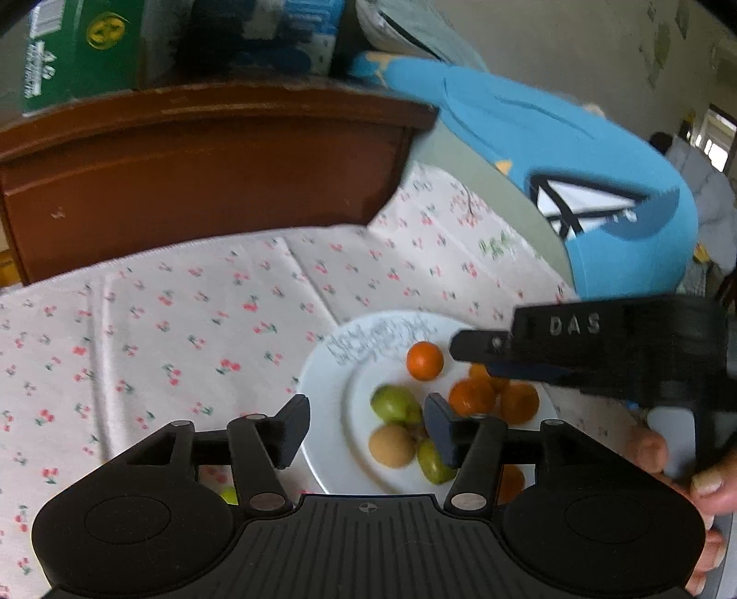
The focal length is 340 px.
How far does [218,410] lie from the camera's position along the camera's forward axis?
211 mm

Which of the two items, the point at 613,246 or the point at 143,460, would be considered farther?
the point at 613,246

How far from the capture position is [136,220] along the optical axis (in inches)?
10.60

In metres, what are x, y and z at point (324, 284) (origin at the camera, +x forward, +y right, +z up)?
(0.330, -0.044, 0.033)

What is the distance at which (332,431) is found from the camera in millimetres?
211

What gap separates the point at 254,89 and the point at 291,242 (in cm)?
16.9

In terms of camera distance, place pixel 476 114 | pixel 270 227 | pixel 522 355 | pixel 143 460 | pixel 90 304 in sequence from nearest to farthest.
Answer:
pixel 143 460, pixel 522 355, pixel 90 304, pixel 476 114, pixel 270 227

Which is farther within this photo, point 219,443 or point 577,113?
point 577,113

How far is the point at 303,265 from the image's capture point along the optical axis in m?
0.340

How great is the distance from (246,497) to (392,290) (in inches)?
11.86

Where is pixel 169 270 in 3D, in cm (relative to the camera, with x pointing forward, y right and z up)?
(28.8, -19.2, 4.6)

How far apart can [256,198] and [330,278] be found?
0.118 metres

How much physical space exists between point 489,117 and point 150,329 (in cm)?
36.8

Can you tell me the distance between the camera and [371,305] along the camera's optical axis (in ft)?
1.068

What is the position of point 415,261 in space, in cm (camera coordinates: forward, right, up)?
(39.0, 5.3, 6.6)

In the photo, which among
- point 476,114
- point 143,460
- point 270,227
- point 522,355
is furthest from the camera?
point 270,227

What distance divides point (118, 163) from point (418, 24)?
0.402 m

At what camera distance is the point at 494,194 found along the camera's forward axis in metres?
0.310

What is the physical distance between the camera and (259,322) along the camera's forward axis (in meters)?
0.276

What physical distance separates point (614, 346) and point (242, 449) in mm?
115

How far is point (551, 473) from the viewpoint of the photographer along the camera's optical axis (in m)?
0.065

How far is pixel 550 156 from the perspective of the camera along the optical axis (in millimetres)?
249
